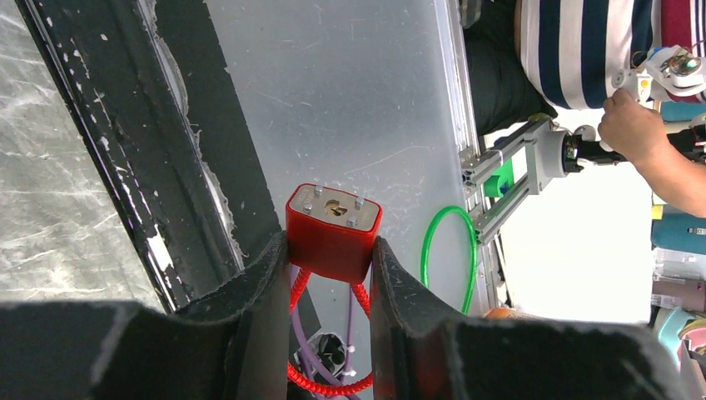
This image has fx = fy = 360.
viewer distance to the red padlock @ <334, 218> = 4.9 in.
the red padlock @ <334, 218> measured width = 1.2 in.
